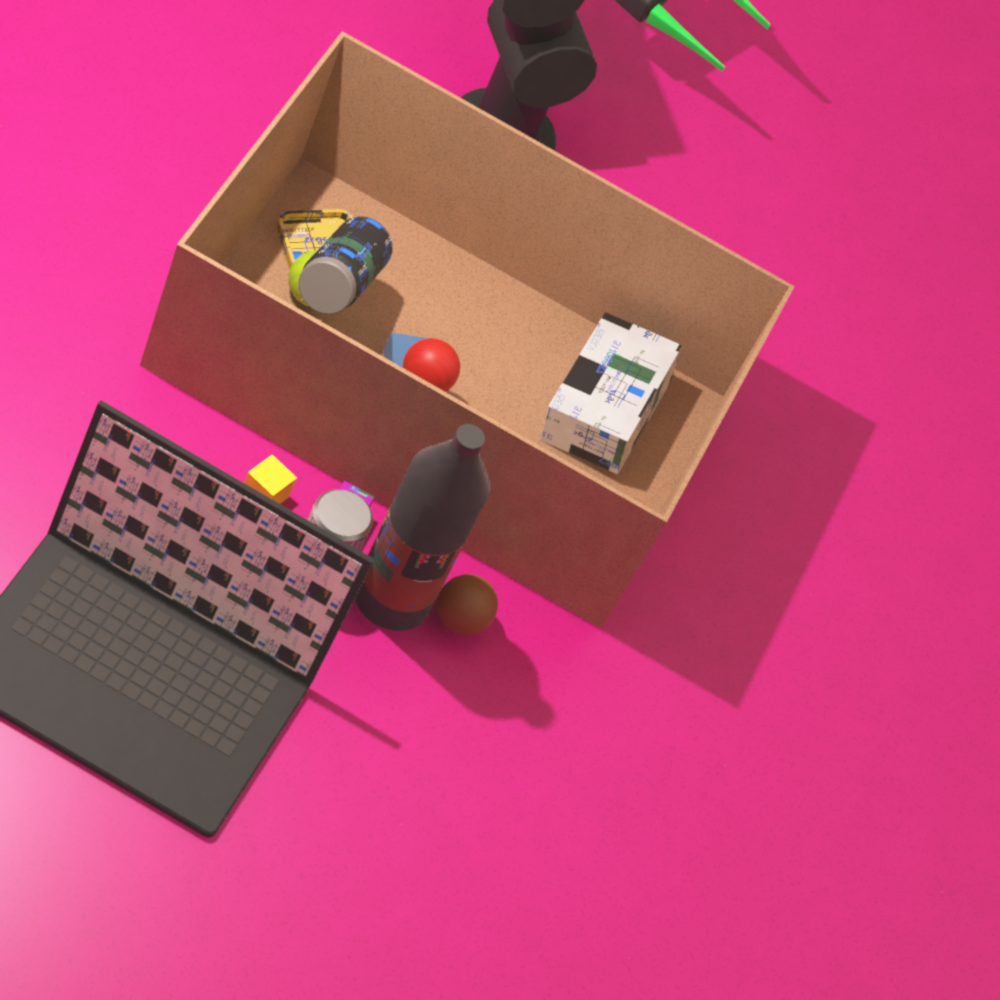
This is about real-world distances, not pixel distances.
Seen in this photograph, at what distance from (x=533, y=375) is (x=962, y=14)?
1.006 meters

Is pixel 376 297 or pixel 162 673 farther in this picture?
pixel 376 297

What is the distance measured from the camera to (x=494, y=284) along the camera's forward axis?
3.356m

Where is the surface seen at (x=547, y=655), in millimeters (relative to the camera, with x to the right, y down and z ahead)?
(53, 172, 3077)

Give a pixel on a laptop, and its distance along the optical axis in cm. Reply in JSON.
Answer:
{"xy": [169, 621], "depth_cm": 294.6}

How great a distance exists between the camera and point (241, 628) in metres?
2.940

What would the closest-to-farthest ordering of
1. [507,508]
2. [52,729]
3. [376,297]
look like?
[52,729] < [507,508] < [376,297]

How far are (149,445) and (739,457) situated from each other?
80.1 centimetres

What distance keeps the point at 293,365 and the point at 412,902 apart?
0.600 metres

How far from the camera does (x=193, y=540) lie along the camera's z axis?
289.4 centimetres

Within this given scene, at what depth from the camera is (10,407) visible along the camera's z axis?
3.055 m

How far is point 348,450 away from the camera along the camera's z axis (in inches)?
121.53

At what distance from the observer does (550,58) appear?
327.9 cm

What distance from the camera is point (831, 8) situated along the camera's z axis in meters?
3.819

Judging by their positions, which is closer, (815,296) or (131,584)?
(131,584)

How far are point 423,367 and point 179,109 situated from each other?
503 mm

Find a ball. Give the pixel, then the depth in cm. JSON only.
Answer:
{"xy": [467, 604], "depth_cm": 301.0}

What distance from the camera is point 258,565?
113.42 inches

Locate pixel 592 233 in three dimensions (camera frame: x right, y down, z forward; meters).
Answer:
(0.109, -0.313, 3.263)
